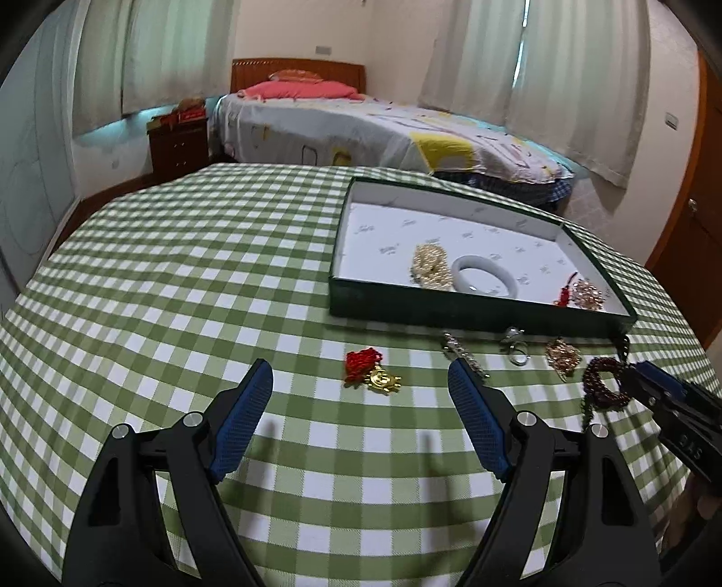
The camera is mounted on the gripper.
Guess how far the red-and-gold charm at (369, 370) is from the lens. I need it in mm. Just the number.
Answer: 162
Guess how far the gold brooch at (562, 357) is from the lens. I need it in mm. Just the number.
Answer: 178
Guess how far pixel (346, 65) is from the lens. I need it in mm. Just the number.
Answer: 2076
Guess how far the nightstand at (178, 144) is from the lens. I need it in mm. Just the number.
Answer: 1447
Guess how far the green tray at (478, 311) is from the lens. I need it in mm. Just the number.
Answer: 185
